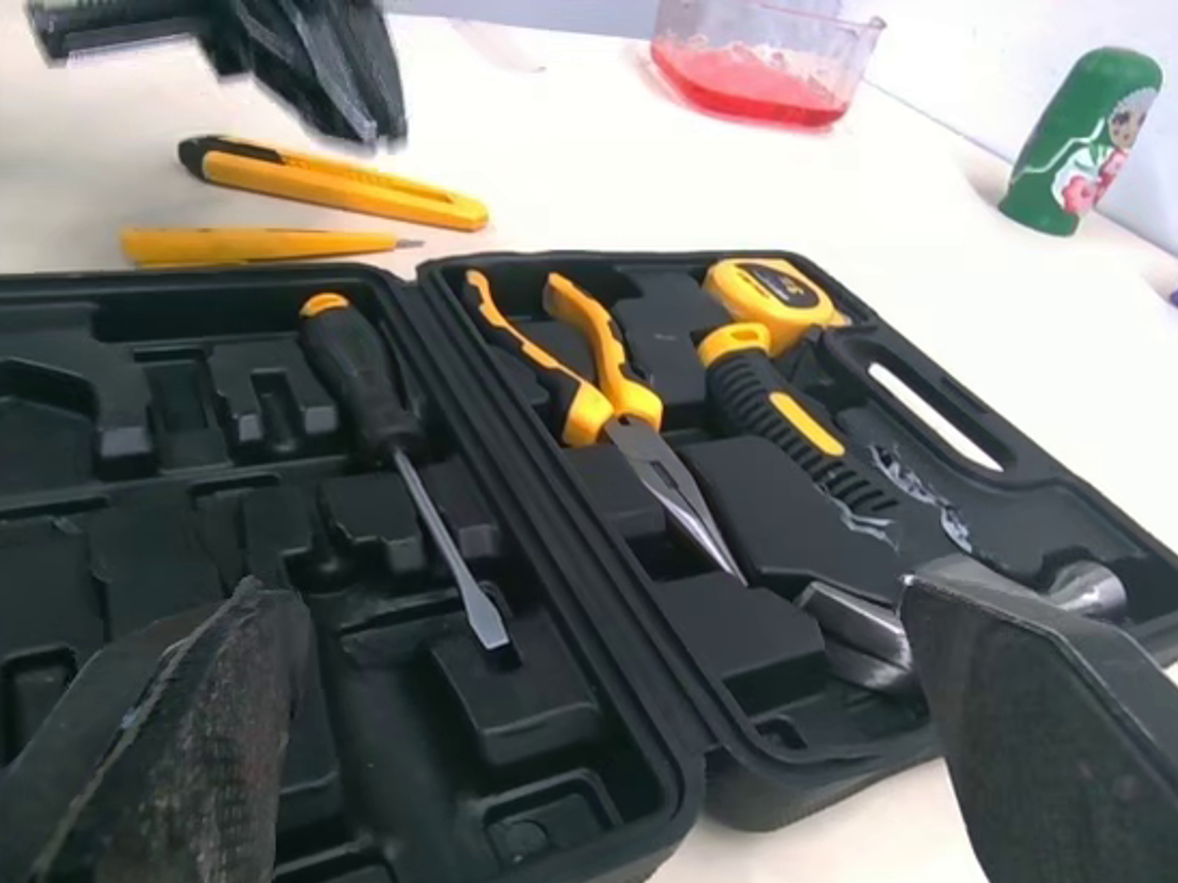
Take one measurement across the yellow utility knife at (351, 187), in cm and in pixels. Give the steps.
True size ~ 14.9 cm
Opposite edges: (180, 153), (490, 215)
Size in pixels = sqrt((490 - 180)**2 + (215 - 153)**2) = 316 px
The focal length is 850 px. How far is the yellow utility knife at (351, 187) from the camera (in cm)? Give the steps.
Depth = focal length * true size / size in pixels = 850 * 14.9 / 316 = 40.1 cm
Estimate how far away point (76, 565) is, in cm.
20.8
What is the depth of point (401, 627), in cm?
21.0
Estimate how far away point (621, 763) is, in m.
0.18
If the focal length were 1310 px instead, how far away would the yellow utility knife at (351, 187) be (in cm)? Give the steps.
Depth = focal length * true size / size in pixels = 1310 * 14.9 / 316 = 61.8 cm
